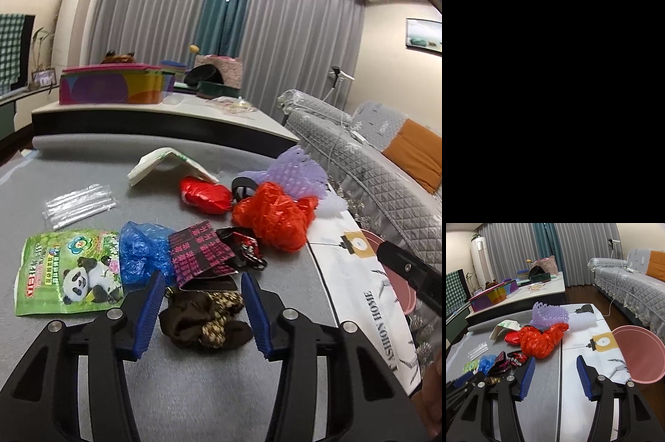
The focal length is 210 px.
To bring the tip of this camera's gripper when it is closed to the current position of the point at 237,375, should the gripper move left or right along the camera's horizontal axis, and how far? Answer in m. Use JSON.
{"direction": "right", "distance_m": 0.026}

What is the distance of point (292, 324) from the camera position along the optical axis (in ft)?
0.228

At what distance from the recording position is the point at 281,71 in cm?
171.8

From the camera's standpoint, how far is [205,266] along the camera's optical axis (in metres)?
0.160

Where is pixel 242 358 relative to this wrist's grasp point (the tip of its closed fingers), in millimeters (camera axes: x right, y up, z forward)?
(30, -77, 14)

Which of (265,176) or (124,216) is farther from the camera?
(265,176)

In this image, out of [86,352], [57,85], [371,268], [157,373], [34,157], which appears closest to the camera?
[86,352]

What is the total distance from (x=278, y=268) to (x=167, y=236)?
0.131 m

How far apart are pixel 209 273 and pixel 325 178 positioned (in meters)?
0.219

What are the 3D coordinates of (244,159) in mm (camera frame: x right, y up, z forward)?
(45, 113, 371)

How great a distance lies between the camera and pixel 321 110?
1502 millimetres

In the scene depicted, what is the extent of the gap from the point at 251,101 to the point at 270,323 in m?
2.292

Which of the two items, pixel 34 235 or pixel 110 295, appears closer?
pixel 110 295

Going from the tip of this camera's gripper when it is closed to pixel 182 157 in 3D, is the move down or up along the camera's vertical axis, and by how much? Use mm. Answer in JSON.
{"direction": "up", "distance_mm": 119}

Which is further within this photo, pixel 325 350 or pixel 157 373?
pixel 157 373

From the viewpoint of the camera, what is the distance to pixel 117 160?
0.336m

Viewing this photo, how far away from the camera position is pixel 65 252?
0.507 feet

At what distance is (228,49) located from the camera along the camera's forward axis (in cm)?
153.1

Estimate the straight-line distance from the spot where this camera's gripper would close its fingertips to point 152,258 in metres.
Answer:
0.065

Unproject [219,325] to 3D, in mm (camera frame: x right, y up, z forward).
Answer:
(0, -73, 134)

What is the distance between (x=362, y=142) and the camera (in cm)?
104.4

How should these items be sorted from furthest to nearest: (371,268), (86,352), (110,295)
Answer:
1. (371,268)
2. (110,295)
3. (86,352)

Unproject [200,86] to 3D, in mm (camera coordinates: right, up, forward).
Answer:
(-58, 434, 573)

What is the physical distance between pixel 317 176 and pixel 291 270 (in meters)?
0.133

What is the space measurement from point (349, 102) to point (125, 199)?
8.514ft

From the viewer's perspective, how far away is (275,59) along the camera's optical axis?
5.347 feet

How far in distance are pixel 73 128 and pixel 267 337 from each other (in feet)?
1.520
